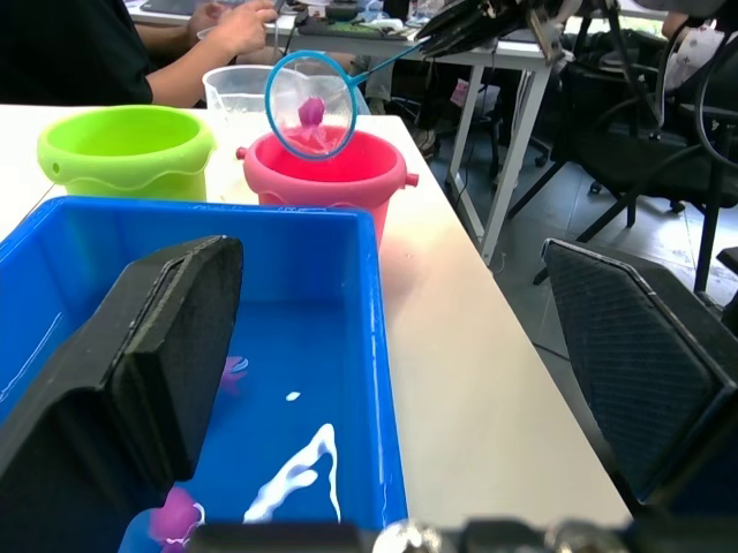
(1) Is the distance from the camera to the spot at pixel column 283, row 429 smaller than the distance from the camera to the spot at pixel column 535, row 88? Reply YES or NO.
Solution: YES
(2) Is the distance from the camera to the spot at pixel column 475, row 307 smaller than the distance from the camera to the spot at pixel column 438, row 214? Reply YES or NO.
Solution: YES
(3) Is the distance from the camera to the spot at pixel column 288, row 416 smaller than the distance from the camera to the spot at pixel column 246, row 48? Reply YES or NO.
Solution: YES
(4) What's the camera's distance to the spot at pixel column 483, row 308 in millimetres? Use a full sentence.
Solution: The distance between the lens and the spot at pixel column 483, row 308 is 340 mm.
